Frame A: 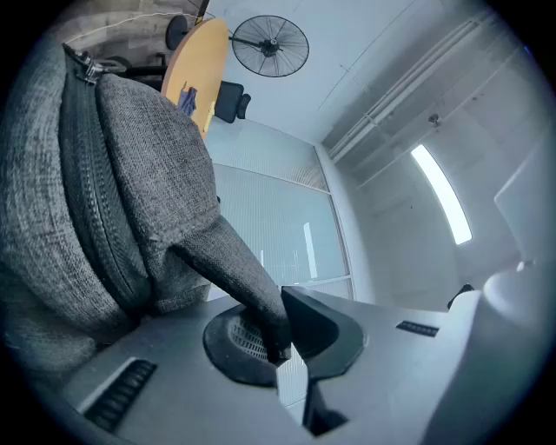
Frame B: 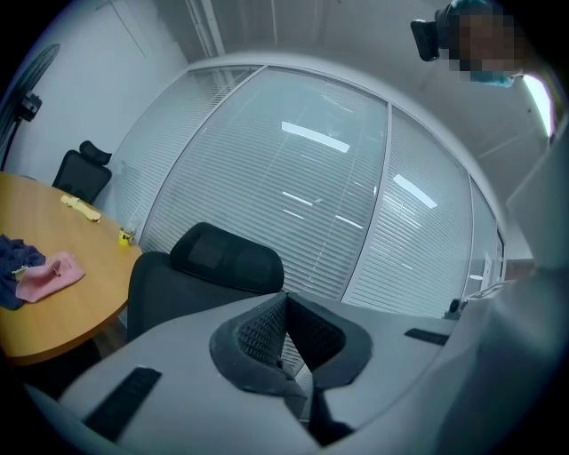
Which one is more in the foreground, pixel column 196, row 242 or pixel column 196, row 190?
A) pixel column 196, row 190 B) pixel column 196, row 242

B

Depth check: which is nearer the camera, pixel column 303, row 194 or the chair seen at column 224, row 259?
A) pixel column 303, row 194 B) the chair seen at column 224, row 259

B

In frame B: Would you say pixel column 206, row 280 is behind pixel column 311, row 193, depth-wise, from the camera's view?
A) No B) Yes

A

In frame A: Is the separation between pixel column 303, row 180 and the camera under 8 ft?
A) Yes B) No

A

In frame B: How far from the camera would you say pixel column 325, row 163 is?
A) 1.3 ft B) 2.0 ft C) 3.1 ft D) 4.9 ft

B

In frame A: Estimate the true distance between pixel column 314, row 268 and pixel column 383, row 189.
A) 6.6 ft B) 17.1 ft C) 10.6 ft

A

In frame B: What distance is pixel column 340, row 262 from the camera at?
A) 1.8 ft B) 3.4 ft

A

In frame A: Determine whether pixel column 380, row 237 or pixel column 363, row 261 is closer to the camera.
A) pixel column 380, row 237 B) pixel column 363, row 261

B

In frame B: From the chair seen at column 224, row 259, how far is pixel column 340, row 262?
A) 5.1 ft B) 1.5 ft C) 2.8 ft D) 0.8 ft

B

